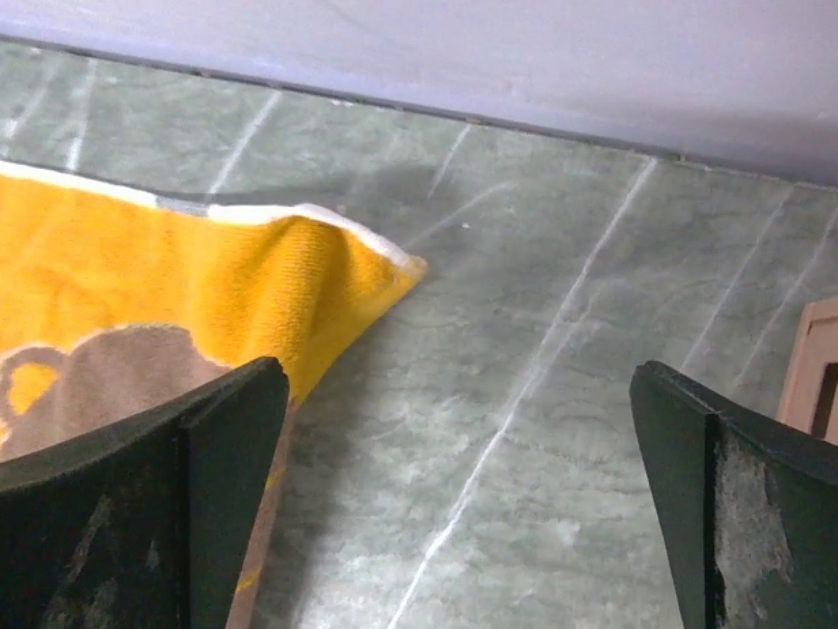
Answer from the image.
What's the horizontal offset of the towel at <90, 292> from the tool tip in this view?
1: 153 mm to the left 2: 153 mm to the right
1
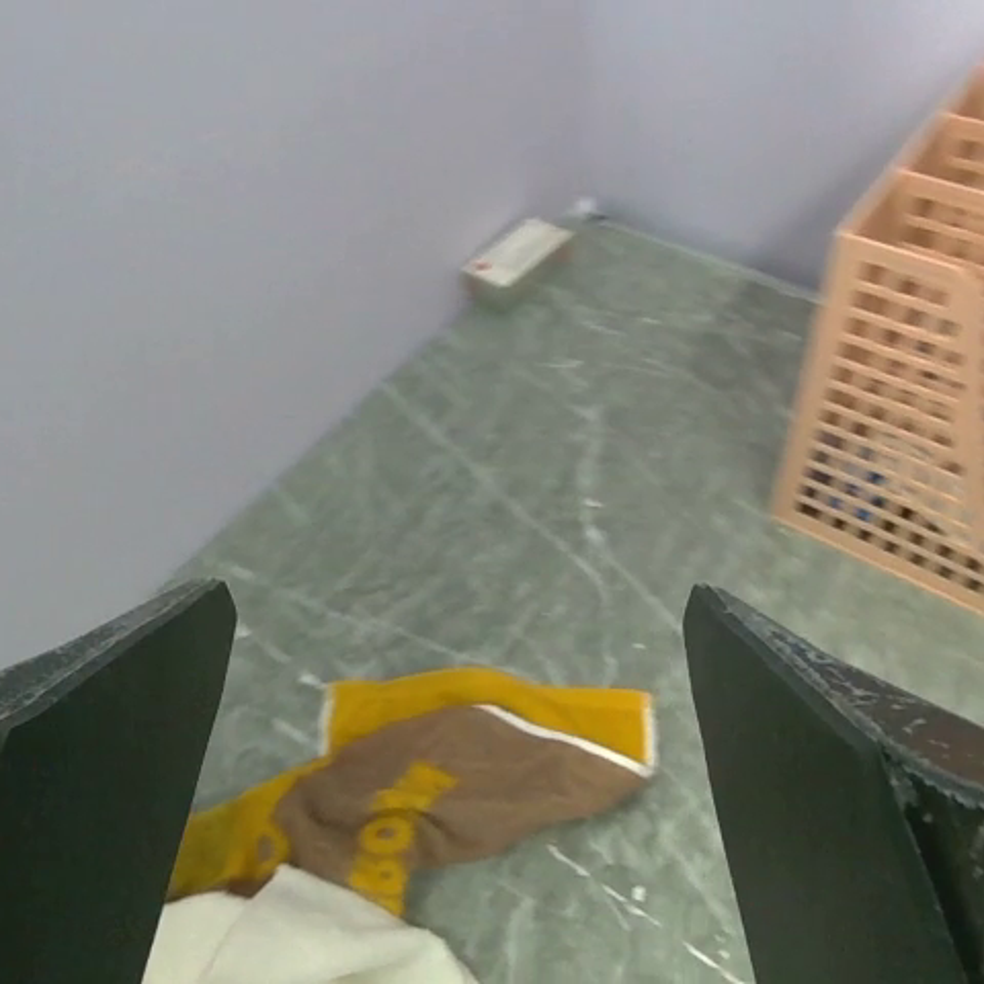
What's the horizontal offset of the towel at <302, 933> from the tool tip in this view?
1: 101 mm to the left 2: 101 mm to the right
1
